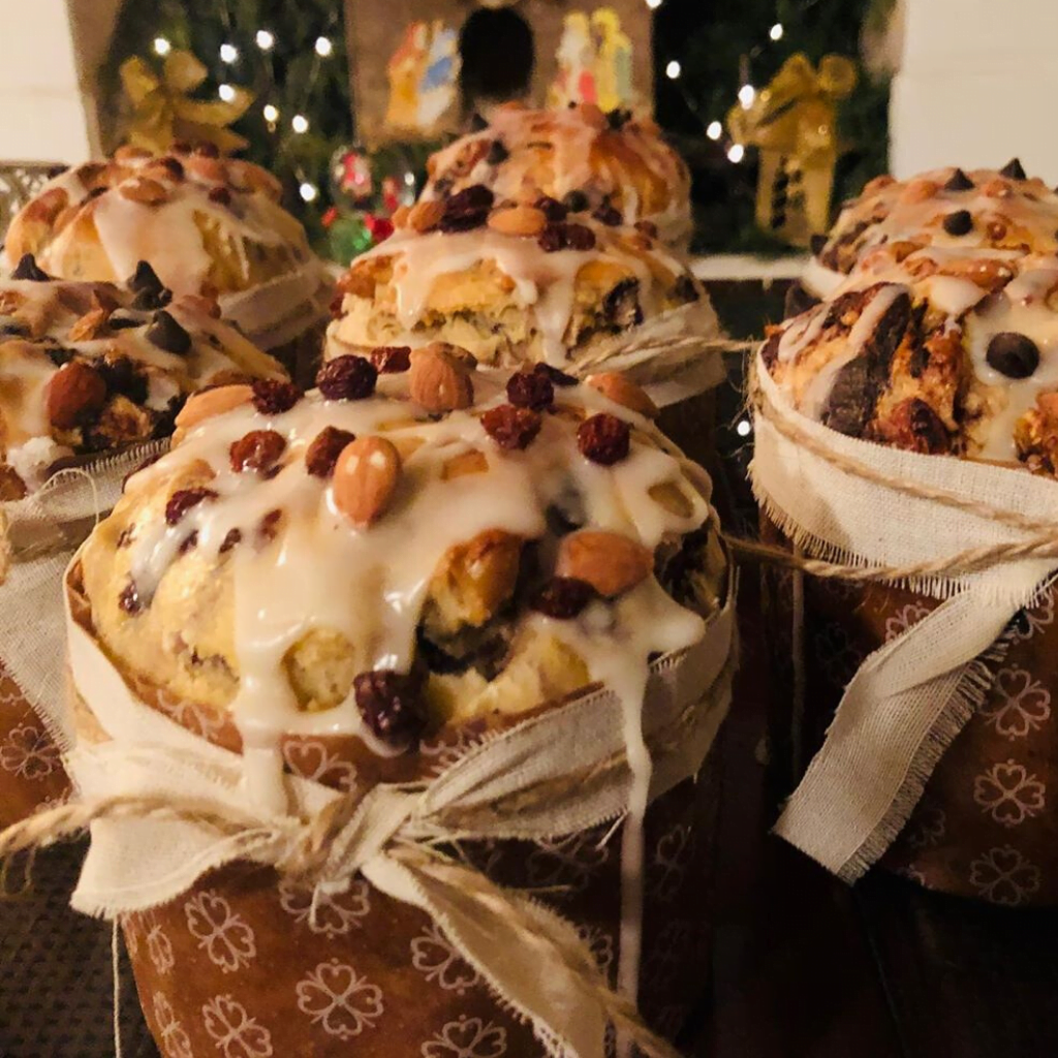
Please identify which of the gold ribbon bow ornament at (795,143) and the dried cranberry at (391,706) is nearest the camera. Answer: the dried cranberry
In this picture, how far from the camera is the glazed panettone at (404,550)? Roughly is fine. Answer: roughly 0.36 metres
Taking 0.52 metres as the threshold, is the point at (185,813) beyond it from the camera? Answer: no
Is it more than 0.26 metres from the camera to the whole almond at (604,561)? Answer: yes
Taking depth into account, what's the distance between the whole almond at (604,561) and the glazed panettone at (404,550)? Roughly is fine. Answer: roughly 0.04 metres
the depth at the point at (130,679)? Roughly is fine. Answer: roughly 0.37 metres
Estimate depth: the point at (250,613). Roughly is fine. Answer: roughly 0.36 metres
